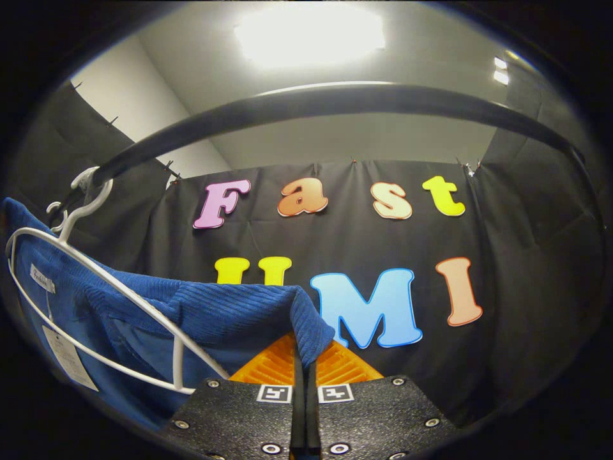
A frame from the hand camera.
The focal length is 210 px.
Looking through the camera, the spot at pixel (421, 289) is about 0.561 m away.
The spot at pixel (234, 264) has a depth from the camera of 0.729 m.
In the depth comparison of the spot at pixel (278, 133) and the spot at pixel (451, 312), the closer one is the spot at pixel (451, 312).
